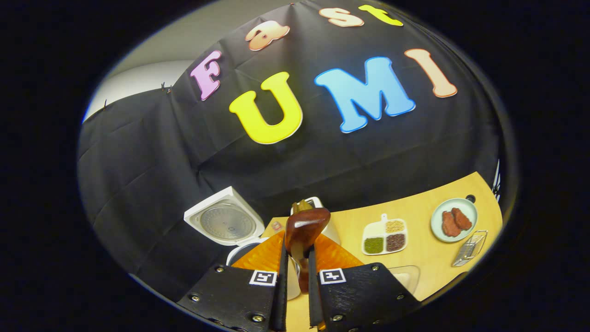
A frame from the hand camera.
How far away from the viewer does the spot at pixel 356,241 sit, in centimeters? It's roughly 46.5 centimeters from the lens.
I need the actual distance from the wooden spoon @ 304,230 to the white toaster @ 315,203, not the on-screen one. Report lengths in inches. Just about 19.0 inches.
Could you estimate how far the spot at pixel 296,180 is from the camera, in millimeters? Roughly 728 millimeters from the viewpoint.
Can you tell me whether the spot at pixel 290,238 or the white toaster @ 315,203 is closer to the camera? The closer one is the spot at pixel 290,238.
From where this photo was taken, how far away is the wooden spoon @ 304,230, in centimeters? It's roughly 8.7 centimeters from the lens.
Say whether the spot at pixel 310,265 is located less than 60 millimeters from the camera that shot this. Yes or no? no
